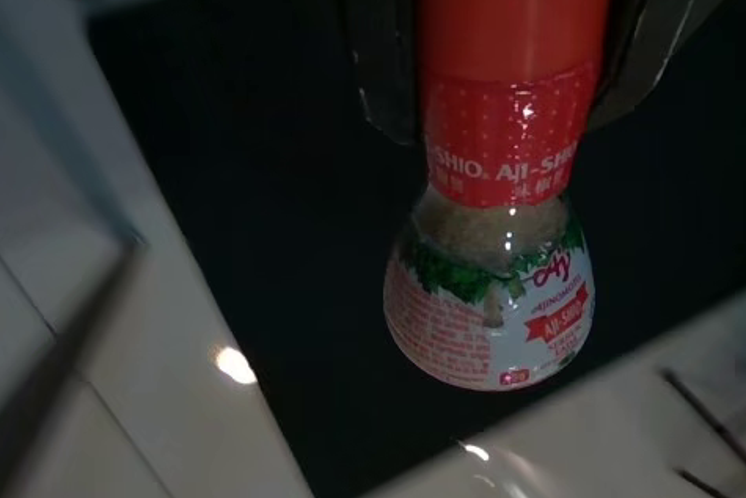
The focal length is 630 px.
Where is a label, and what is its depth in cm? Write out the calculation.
Position in the image: (501, 142)
Edge pixels: (425, 145), (582, 131)
Apparent span = sqrt((582 - 425)^2 + (145 - 131)^2) = 158 px
Physical span: about 2.1 cm
Depth = focal length * physical span / apparent span = 630 * 2.1 / 158 = 8.4 cm
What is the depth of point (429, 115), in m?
0.08
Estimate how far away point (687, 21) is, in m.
0.07
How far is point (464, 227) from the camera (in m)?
0.09
